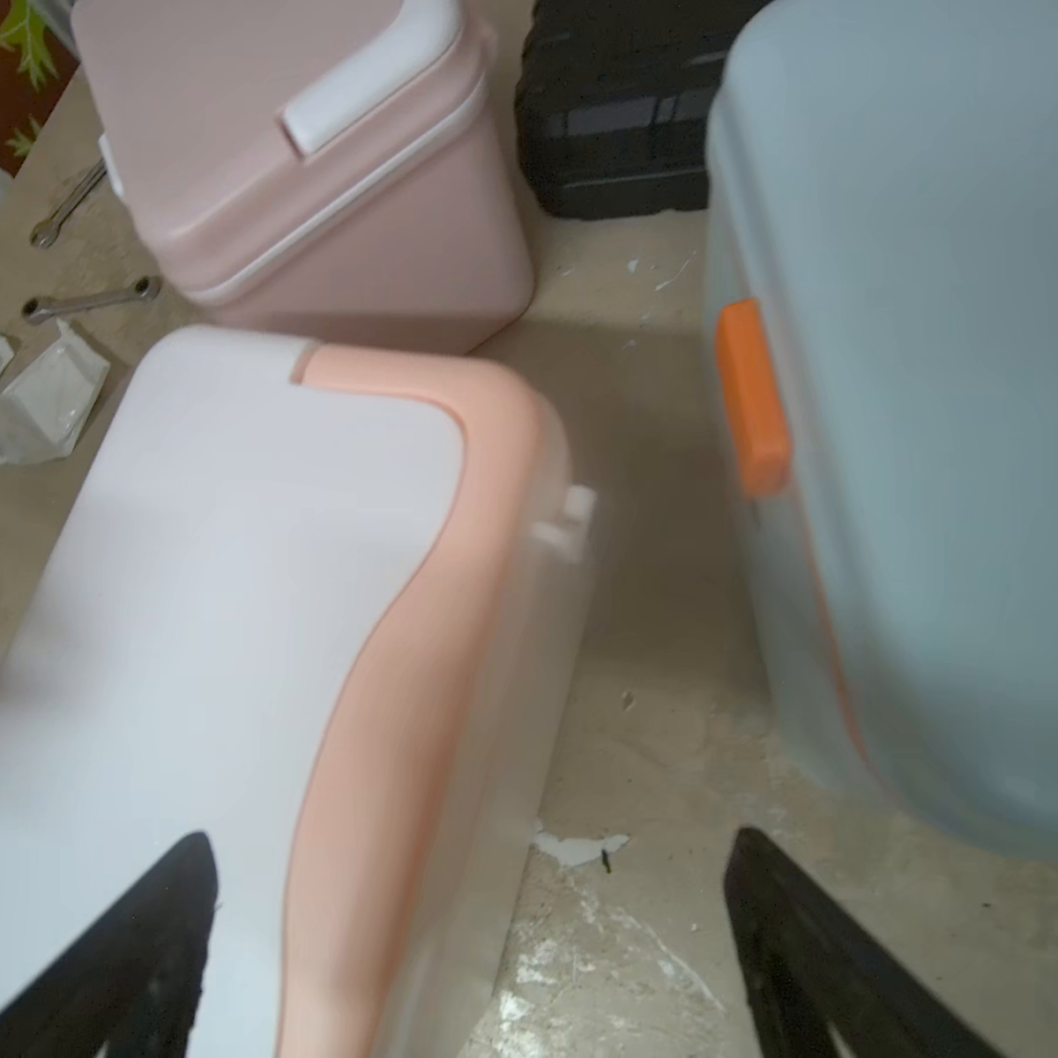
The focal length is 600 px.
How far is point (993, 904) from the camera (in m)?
0.214
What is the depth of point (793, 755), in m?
0.243
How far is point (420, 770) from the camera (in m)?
0.141
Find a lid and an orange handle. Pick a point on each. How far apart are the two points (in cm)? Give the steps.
Lid: at (1013, 200), depth ≈ 13.2 cm
Orange handle: at (761, 435), depth ≈ 15.1 cm
Difference across the image ≈ 6.6 cm
Depth difference = 15.1 − 13.2 = 1.9 cm
Straight-line distance = √(difference across the image² + depth difference²) = √(6.6² + 1.9²) = 6.9 cm
